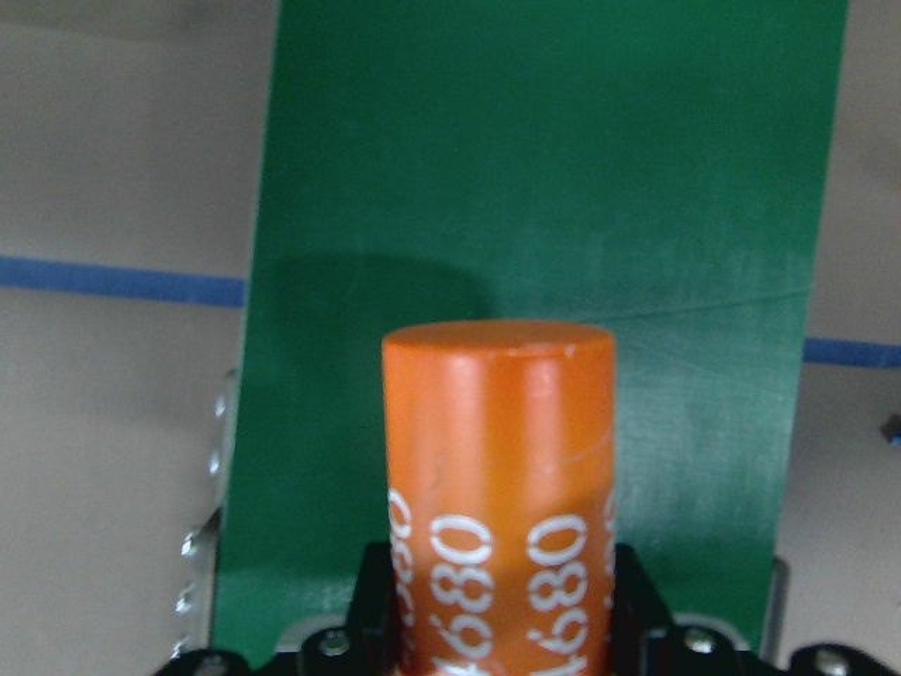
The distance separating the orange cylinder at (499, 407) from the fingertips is 65 millimeters.
